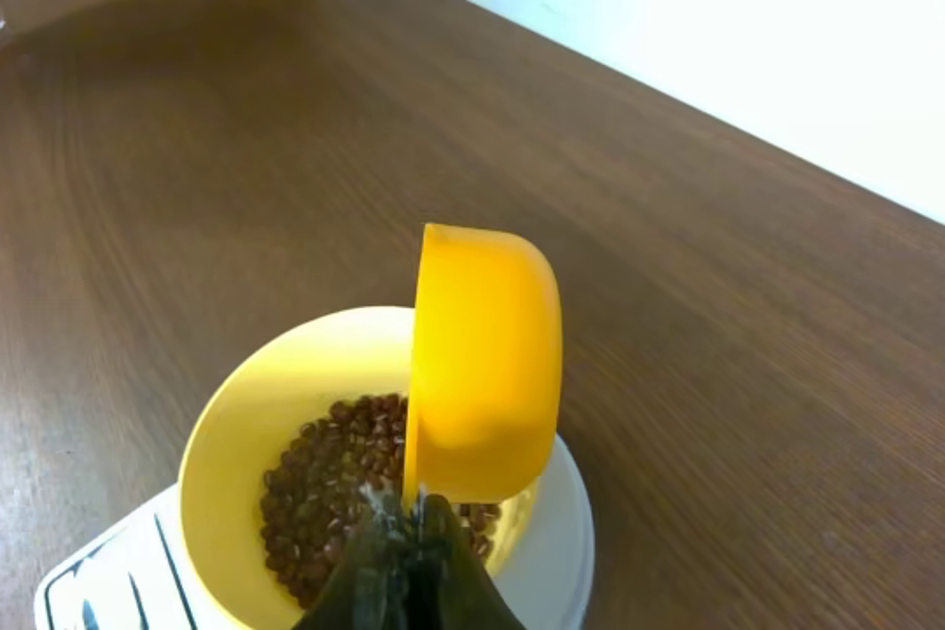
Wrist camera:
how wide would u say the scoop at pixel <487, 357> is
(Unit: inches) 1.2in
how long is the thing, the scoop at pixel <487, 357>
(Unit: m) 0.059m
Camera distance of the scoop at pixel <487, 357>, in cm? 11.1cm
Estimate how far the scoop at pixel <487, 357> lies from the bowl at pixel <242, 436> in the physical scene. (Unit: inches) 5.5in
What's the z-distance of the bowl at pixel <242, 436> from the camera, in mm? 218mm
